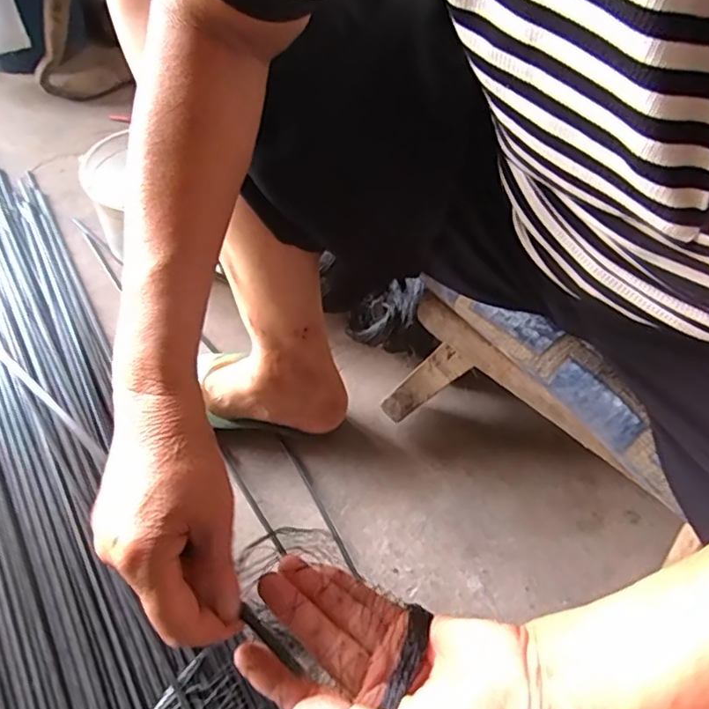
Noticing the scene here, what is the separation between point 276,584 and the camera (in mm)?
313

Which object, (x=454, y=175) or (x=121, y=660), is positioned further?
(x=121, y=660)

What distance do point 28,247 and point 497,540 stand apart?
2.074ft

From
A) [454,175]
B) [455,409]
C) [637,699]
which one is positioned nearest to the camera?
[637,699]

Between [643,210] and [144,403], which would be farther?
[144,403]

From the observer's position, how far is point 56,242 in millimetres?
696

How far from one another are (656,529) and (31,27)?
1.068m

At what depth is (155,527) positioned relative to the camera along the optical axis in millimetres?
265

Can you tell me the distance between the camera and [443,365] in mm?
527

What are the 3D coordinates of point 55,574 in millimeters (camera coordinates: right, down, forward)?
(-254, 185, 482)

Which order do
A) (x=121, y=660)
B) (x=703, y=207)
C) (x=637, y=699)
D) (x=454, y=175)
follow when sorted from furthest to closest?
1. (x=121, y=660)
2. (x=454, y=175)
3. (x=637, y=699)
4. (x=703, y=207)

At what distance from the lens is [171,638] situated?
0.275 m

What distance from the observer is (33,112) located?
831mm

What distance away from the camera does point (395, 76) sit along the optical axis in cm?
36.7

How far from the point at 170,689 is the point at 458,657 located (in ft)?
0.876

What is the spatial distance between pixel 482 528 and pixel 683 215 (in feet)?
1.368

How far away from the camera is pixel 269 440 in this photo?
58.2cm

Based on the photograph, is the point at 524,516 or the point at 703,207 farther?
the point at 524,516

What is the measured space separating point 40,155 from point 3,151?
0.066 metres

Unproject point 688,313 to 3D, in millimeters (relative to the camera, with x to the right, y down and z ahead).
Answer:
(167, -22, 304)

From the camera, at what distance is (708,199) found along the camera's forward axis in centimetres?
21.2

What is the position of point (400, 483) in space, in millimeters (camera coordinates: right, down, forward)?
(43, 125, 587)

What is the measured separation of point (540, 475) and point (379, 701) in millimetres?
362
